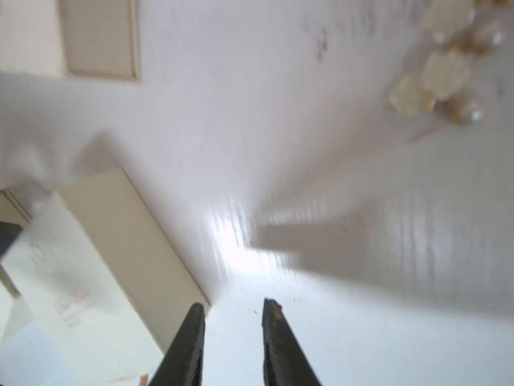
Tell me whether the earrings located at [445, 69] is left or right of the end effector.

Right.

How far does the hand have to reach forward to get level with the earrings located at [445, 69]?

Approx. 1.6 centimetres.

